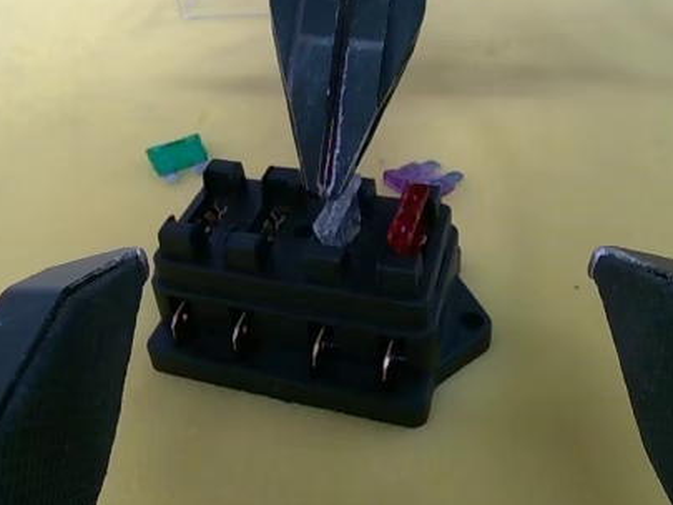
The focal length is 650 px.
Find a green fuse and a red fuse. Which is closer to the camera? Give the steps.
Green fuse: at (178, 155), depth ≈ 21.5 cm
Red fuse: at (412, 220), depth ≈ 13.1 cm
Depths: 13.1 < 21.5
Answer: red fuse
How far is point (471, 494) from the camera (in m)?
0.116
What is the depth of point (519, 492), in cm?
11.5
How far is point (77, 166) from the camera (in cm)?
22.1
